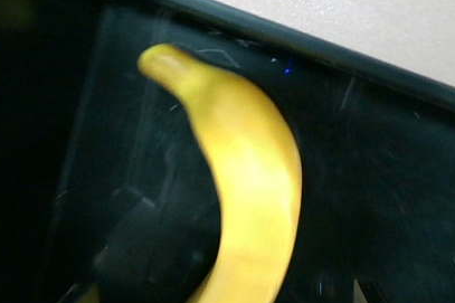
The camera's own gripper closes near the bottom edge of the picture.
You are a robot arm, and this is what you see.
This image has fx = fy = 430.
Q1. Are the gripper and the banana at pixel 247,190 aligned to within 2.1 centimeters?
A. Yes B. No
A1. B

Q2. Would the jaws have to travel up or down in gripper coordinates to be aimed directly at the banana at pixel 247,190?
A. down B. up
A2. B

